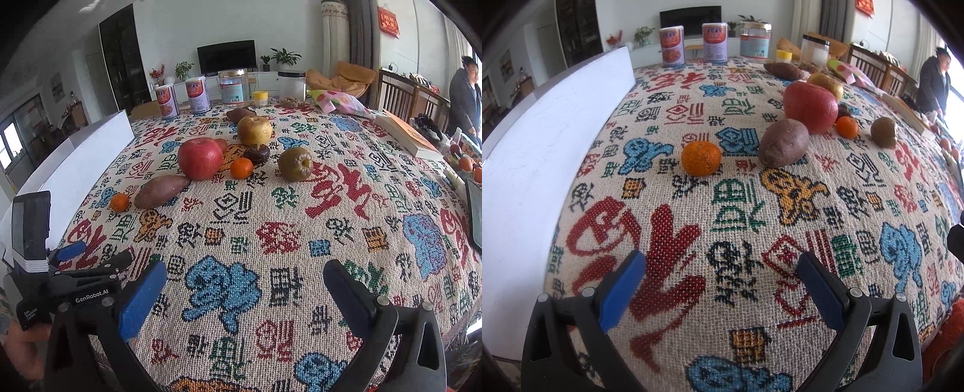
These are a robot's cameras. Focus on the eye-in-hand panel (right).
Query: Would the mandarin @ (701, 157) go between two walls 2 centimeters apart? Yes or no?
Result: no
